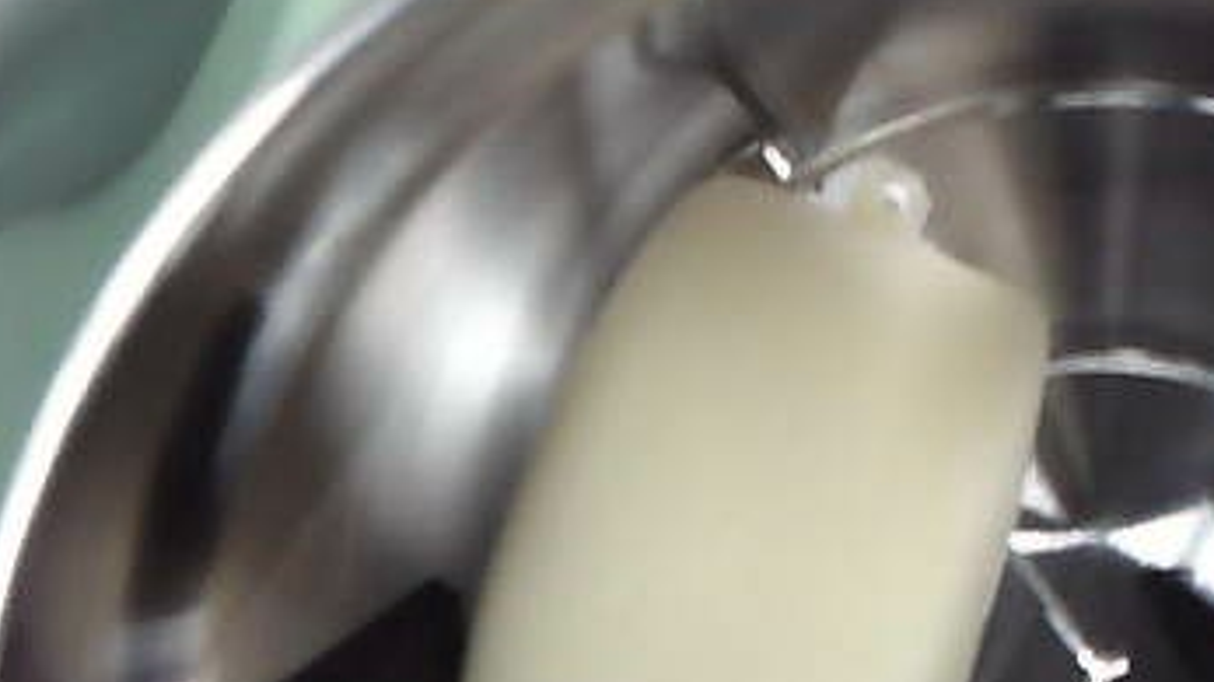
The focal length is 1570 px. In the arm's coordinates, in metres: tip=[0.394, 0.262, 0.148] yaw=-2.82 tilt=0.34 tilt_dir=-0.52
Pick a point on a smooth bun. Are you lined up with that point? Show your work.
Smooth bun: at (760, 431)
Where the gripper would land: (800, 632)
Offset right in the picture ≈ 0.002 m
Offset up in the picture ≈ 0.021 m
Picture right, in the arm's axes = (cos(yaw), sin(yaw)) = (cos(-2.82), sin(-2.82)) = (-0.949, -0.316)
Picture up, in the arm's axes = (-sin(yaw), cos(yaw)) = (0.316, -0.949)
Move = offset right · picture right + offset up · picture up = 0.002 · (-0.949, -0.316) + 0.021 · (0.316, -0.949) = (0.005, -0.021) m
Goal = tip + move = (0.394, 0.262) + (0.005, -0.021) = (0.399, 0.241) m
Length of the move = √(0.005² + (-0.021)²) = 0.022 m
Lined up (within 0.02 m)? 0.022 ≥ 0.02, so no
